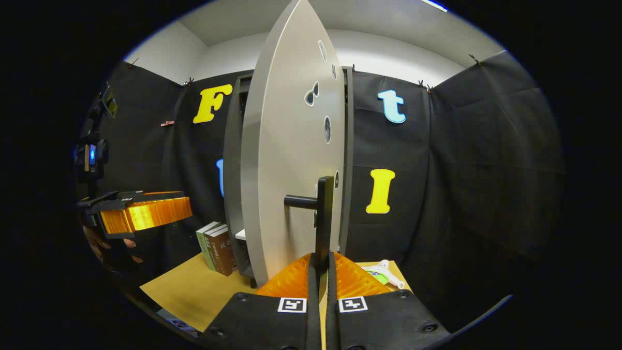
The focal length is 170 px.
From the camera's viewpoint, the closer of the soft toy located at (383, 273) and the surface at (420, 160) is the soft toy located at (383, 273).
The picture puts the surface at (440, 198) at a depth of thirty-one inches.
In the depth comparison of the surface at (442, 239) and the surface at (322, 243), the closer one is the surface at (322, 243).
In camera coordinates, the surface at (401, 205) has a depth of thirty-eight inches.
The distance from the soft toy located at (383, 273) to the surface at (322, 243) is twenty-eight inches.
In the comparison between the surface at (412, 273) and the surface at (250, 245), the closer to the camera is the surface at (250, 245).
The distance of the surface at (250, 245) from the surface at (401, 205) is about forty-three inches.
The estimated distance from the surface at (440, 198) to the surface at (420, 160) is thirteen inches.
